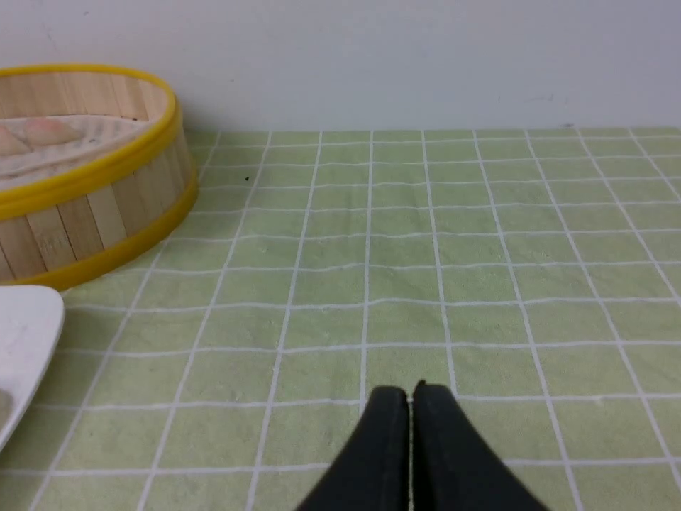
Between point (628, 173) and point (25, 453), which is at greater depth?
Point (628, 173), by depth.

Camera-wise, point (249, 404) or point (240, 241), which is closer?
Point (249, 404) is nearer the lens.

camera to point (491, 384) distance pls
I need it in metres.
Around 0.329 metres.

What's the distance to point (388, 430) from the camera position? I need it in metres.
Its depth is about 0.095 metres.

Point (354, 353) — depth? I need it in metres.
It's roughly 0.355 metres from the lens.

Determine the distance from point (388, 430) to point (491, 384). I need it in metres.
Somewhere around 0.249 metres.

